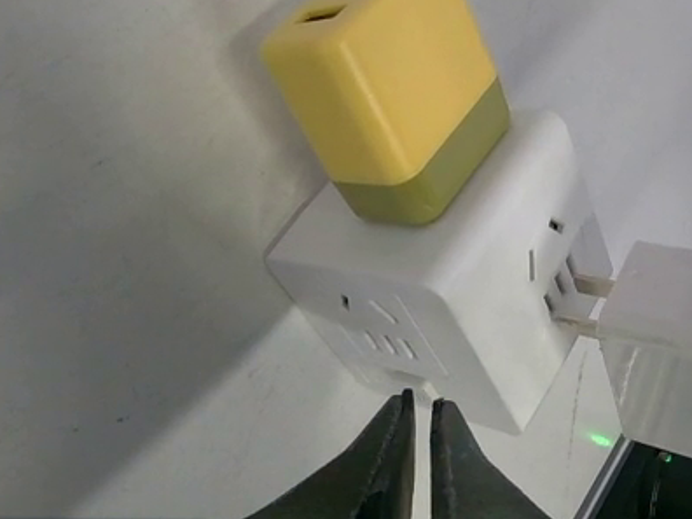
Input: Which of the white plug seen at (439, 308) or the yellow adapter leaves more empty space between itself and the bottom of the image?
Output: The yellow adapter.
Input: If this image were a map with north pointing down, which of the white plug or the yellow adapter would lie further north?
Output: The white plug.
